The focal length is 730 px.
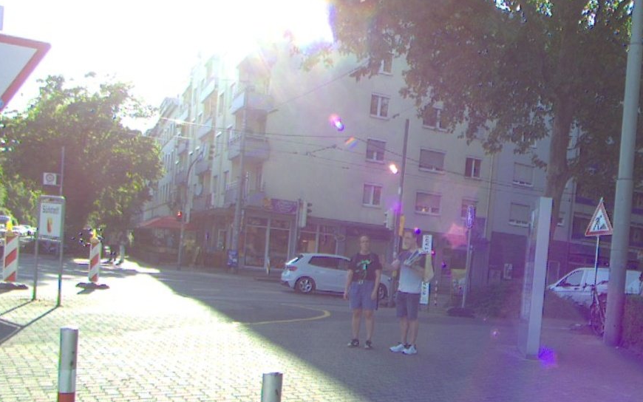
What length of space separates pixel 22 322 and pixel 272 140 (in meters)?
34.4

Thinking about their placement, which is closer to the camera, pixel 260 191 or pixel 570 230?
pixel 260 191

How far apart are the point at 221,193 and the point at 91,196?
7.95 m

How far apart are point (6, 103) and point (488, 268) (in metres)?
44.3

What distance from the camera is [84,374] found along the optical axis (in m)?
7.65

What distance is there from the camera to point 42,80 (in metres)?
8.50

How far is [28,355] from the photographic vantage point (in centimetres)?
852

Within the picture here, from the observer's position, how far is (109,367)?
805cm

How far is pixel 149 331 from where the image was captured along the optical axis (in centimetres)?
1117

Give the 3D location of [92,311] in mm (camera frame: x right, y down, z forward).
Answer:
(-3850, 1871, 13419)

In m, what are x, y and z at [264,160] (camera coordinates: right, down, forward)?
(-3.13, -2.15, 44.95)

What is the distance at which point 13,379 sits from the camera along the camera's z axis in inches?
289

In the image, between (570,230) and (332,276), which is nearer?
(332,276)

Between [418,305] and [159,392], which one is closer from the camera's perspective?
[159,392]

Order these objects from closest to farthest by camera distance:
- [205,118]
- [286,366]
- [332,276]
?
[286,366]
[332,276]
[205,118]

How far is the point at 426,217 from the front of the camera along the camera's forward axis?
48.2m

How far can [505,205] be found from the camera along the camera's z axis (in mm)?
50284

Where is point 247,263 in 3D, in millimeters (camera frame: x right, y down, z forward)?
(-4214, 3605, 44743)

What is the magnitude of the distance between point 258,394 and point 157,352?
2.60 meters

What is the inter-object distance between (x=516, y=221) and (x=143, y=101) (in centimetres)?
2546

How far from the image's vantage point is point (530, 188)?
2023 inches

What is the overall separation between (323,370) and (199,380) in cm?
159

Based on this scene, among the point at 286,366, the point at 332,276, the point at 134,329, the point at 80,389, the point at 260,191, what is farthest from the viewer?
the point at 260,191
